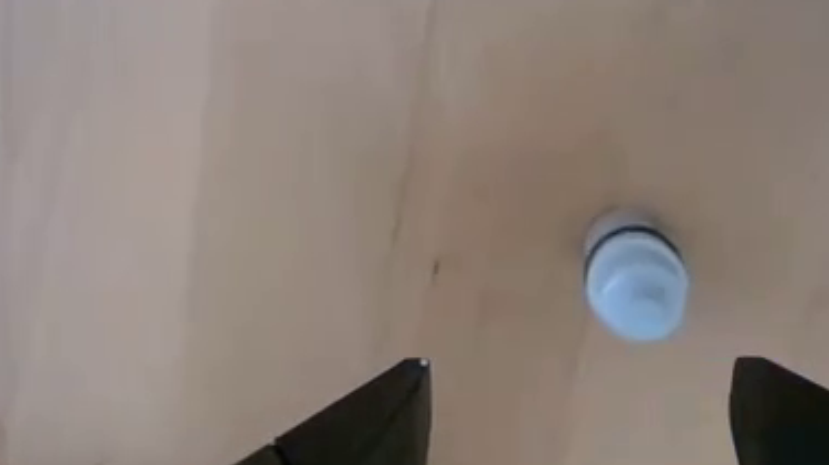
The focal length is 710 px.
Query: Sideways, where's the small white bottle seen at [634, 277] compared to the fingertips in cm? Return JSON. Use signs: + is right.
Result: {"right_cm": 1.4}
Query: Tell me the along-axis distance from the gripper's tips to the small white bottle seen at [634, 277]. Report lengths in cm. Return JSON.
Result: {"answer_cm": 1.8}
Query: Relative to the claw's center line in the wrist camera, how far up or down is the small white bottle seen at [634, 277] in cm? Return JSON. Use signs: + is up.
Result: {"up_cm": 1.2}
